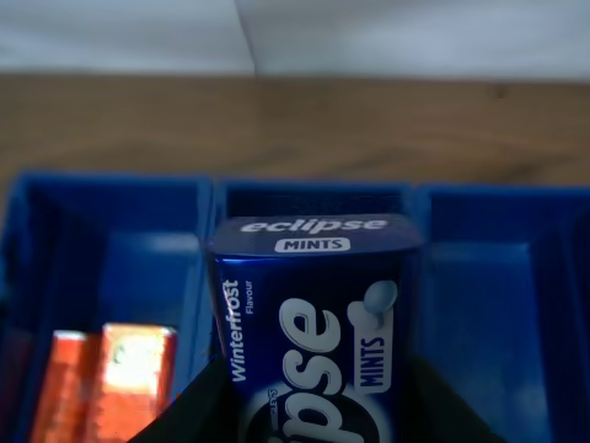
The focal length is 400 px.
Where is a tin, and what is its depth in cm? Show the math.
Location: (310, 309)
Edge pixels: (218, 328), (408, 328)
Apparent size = 408 − 218 = 190 px
Actual size ≈ 3.2 cm
Distance = focal length × actual size / apparent size = 400 × 3.2 / 190 = 6.7 cm
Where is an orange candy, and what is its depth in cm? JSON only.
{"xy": [138, 371], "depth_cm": 21.7}
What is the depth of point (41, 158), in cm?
29.9
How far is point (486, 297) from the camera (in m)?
0.264
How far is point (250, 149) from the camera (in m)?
0.302
